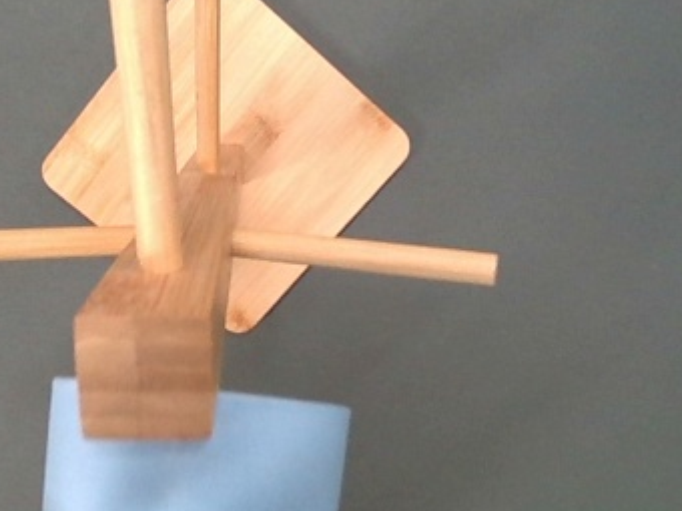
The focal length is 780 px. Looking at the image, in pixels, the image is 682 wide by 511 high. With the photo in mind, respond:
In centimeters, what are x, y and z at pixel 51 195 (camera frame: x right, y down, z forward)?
(-17.8, -3.7, 46.1)

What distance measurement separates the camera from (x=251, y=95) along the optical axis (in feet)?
1.48

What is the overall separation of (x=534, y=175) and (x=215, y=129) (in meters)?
0.24

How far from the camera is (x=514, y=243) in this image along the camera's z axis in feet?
1.65

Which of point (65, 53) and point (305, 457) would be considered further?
point (65, 53)

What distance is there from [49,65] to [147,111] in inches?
13.40

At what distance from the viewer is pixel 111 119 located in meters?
0.44

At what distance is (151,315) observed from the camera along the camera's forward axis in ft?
0.45

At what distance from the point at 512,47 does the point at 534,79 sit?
2.3cm

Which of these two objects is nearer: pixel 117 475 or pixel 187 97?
pixel 117 475

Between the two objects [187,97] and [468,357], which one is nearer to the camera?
[187,97]

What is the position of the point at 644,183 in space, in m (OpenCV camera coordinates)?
(0.183, -0.043, 0.502)

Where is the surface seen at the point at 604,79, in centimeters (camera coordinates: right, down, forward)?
(15.3, -10.3, 48.5)

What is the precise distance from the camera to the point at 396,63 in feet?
1.54

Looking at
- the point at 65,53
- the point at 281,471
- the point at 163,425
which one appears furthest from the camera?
the point at 65,53

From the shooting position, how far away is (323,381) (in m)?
0.51

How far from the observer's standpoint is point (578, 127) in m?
0.49

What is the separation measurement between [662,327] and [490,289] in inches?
4.57

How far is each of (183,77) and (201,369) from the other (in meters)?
0.34

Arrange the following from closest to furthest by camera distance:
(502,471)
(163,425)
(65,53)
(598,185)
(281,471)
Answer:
(163,425) < (281,471) < (65,53) < (598,185) < (502,471)

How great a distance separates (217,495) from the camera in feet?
0.54

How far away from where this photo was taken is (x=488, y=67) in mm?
475

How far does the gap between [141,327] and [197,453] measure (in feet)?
0.13
